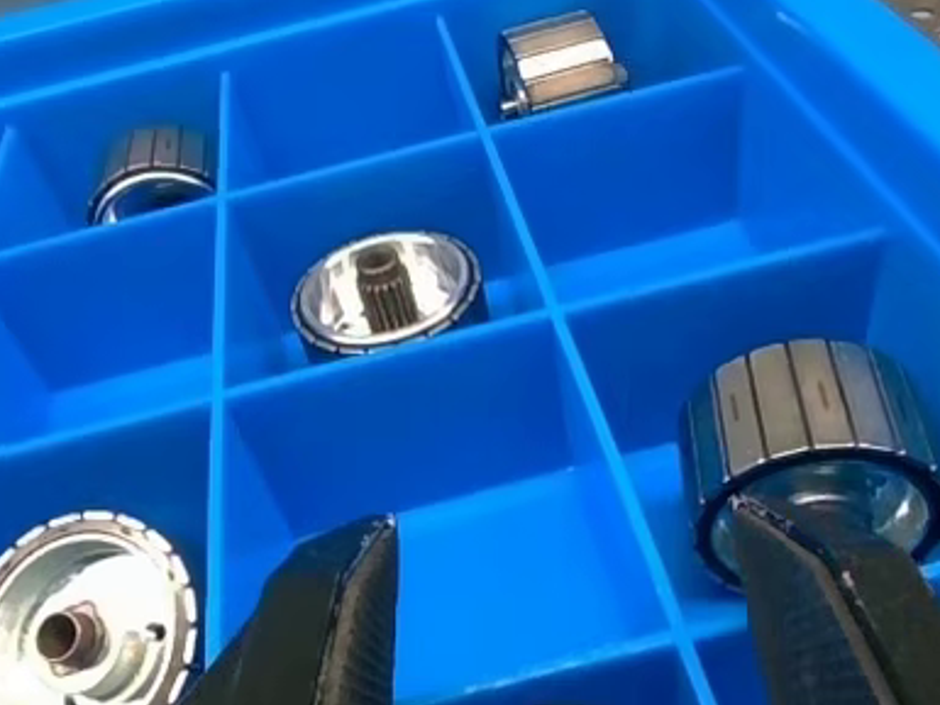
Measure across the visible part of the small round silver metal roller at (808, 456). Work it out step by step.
Physical span ~ 3.3 cm
Endpoints: (685, 474), (929, 439)
Span in pixels = sqrt((929 - 685)**2 + (474 - 439)**2) = 246 px
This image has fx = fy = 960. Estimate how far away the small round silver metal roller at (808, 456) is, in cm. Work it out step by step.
Distance = focal length * physical span / span in pixels = 960 * 3.3 / 246 = 12.9 cm
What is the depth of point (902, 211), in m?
0.140
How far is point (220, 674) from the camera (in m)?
0.074
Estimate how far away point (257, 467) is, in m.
0.154
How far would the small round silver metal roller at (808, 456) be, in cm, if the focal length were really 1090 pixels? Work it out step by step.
Distance = focal length * physical span / span in pixels = 1090 * 3.3 / 246 = 14.6 cm
